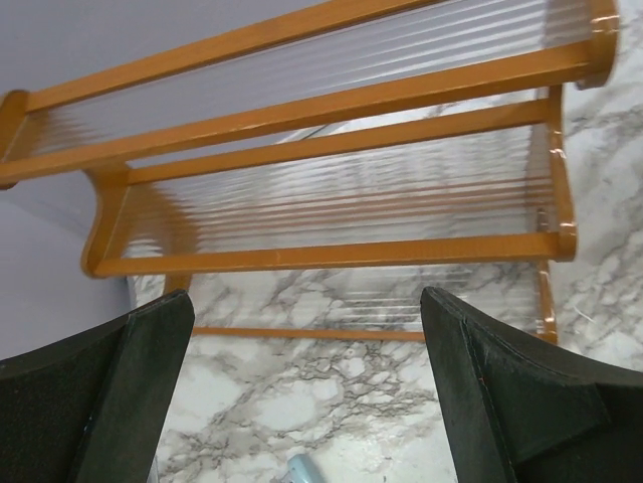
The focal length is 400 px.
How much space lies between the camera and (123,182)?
494mm

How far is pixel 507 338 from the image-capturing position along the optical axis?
0.093 meters

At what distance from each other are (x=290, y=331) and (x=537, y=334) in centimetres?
26.7

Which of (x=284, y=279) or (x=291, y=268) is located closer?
(x=291, y=268)

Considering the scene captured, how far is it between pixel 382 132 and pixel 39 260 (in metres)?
0.510

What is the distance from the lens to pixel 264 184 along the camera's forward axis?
63.2cm

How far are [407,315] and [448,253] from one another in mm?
170

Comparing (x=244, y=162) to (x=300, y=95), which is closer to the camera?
(x=300, y=95)

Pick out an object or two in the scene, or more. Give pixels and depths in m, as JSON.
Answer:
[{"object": "shelf", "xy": [332, 253], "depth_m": 0.350}]

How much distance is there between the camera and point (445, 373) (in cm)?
12.3

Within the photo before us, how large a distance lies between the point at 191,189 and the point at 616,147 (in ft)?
1.861

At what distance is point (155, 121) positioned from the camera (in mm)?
355

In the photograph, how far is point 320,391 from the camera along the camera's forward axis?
1.519ft

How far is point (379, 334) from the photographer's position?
1.488 ft

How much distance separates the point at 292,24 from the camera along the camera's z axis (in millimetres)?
283

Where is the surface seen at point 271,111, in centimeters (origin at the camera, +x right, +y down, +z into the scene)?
(-3.5, -8.8, 25.5)

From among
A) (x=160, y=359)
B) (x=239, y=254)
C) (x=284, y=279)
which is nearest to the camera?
(x=160, y=359)

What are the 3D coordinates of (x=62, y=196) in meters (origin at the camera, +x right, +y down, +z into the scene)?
(-0.399, -0.076, 0.593)
